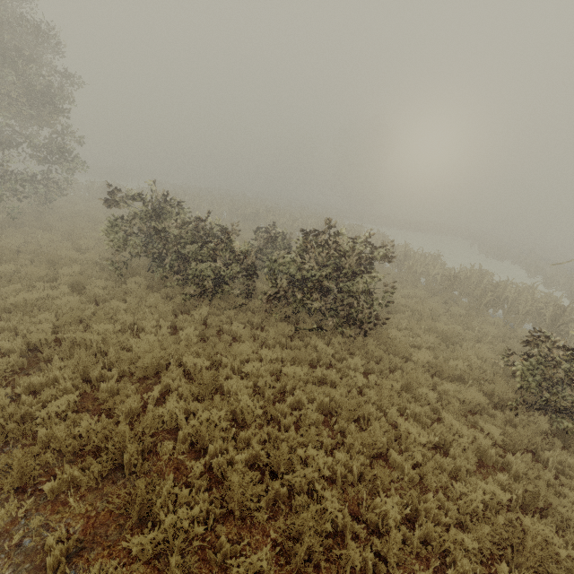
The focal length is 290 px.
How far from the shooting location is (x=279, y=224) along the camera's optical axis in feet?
83.3

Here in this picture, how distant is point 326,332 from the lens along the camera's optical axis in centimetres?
911

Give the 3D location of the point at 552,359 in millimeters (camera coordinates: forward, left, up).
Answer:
(6762, -6265, -1701)

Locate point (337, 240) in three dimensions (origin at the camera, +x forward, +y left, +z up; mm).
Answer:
(8648, -1527, 1392)

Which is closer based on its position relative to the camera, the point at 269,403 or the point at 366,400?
the point at 269,403

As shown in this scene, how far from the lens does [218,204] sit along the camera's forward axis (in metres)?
30.4

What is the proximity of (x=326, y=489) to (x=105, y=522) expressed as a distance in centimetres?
319

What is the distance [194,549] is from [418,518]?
11.0 ft

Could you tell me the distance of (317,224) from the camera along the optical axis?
26.2 meters

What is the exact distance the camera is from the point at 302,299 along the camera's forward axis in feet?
27.9

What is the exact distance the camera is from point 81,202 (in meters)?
22.4

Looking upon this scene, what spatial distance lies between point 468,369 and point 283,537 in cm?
669

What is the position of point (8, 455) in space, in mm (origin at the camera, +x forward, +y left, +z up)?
(4098, 3976, -2401)

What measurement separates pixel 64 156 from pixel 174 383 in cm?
1511

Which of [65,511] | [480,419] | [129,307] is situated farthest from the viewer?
[129,307]

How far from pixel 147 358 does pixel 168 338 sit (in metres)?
1.15

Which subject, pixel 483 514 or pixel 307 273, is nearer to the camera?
pixel 483 514

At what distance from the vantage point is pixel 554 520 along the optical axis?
4785 mm

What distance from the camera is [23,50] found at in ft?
40.8

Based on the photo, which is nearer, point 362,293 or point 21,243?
point 362,293

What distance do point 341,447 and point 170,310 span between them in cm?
606

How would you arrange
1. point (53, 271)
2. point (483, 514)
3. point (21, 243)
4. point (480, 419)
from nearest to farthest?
point (483, 514), point (480, 419), point (53, 271), point (21, 243)
